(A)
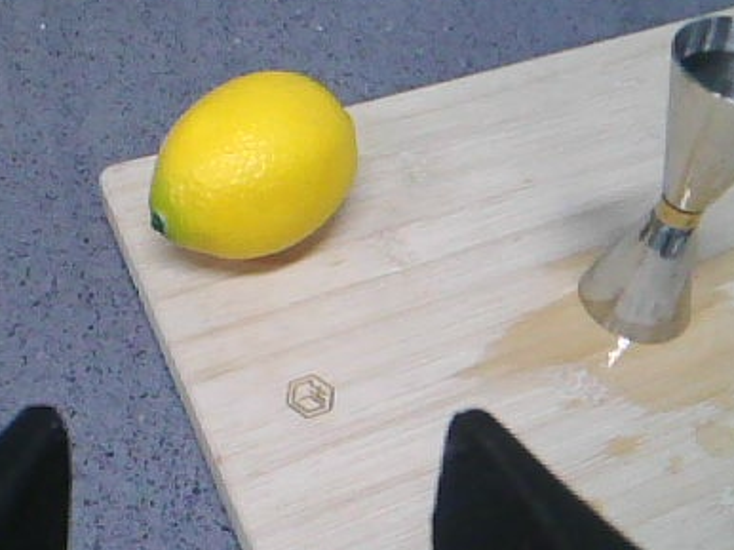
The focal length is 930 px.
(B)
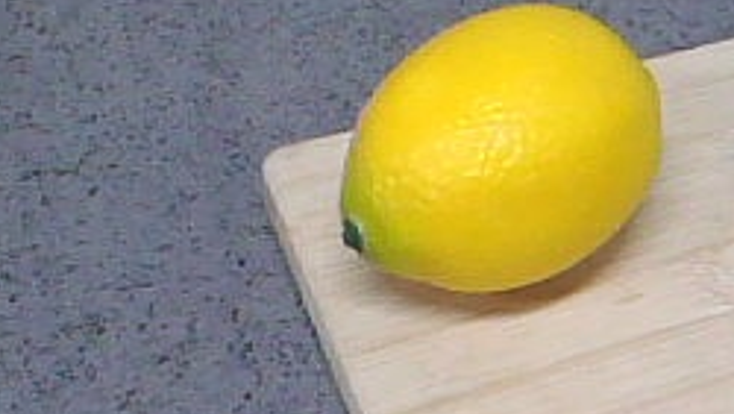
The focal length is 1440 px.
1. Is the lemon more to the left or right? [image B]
right
